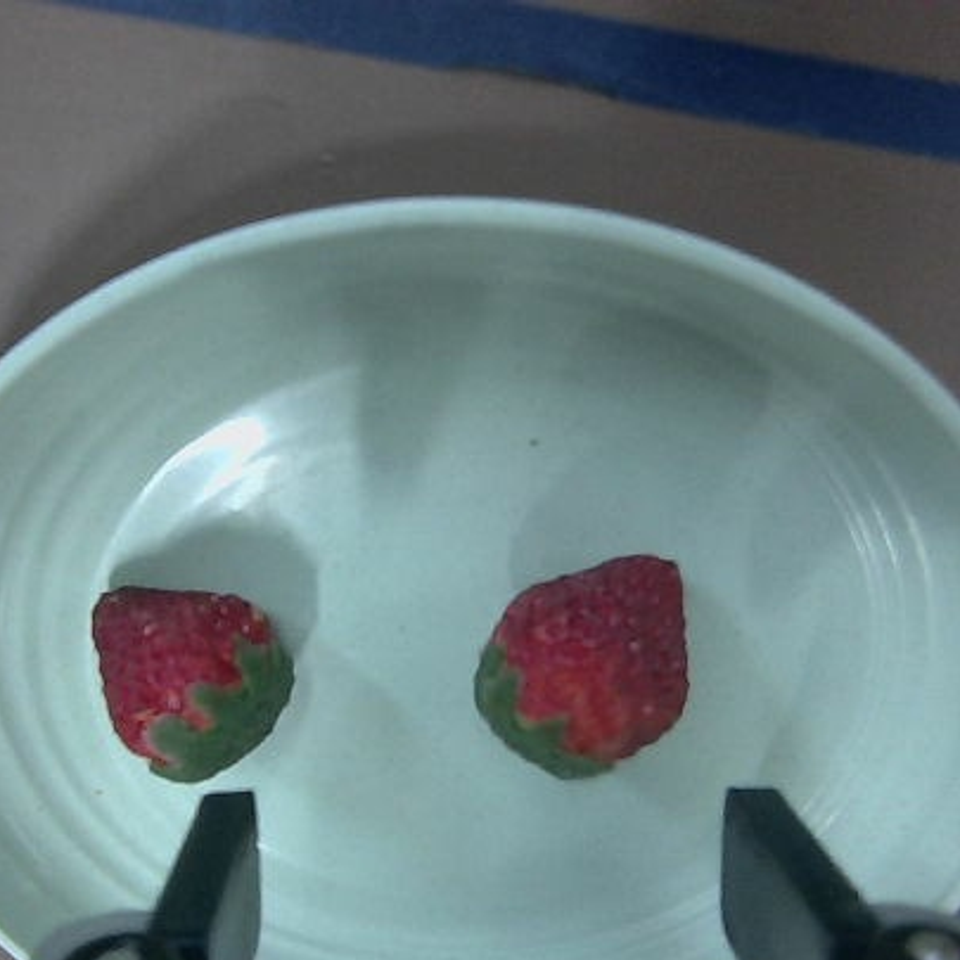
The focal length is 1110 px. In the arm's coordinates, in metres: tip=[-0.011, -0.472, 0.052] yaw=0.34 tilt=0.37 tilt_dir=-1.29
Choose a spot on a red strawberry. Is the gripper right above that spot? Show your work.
Red strawberry: at (579, 686)
Spot straight below the gripper: (489, 695)
Offset right in the image ≈ 0.014 m
Offset up in the image ≈ 0.008 m
Image right, in the arm's axes = (cos(yaw), sin(yaw)) = (cos(0.34), sin(0.34)) = (0.943, 0.333)
Image up, in the arm's axes = (-sin(yaw), cos(yaw)) = (-0.333, 0.943)
Move = offset right * image right + offset up * image up = 0.014 * (0.943, 0.333) + 0.008 * (-0.333, 0.943) = (0.011, 0.012) m
Goal = tip + move = (-0.011, -0.472) + (0.011, 0.012) = (0.000, -0.460) m
Distance to move = sqrt(0.011^2 + 0.012^2) = 0.016 m
Lined up (within 0.02 m)? 0.016 < 0.02, so yes
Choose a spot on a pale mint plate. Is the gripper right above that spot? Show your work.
Pale mint plate: at (380, 416)
Spot straight below the gripper: (489, 695)
Offset right in the image ≈ -0.017 m
Offset up in the image ≈ 0.046 m
Image right, in the arm's axes = (cos(yaw), sin(yaw)) = (cos(0.34), sin(0.34)) = (0.943, 0.333)
Image up, in the arm's axes = (-sin(yaw), cos(yaw)) = (-0.333, 0.943)
Move = offset right * image right + offset up * image up = -0.017 * (0.943, 0.333) + 0.046 * (-0.333, 0.943) = (-0.031, 0.038) m
Goal = tip + move = (-0.011, -0.472) + (-0.031, 0.038) = (-0.042, -0.434) m
Distance to move = sqrt((-0.031)^2 + 0.038^2) = 0.049 m
Lined up (within 0.02 m)? 0.049 >= 0.02, so no
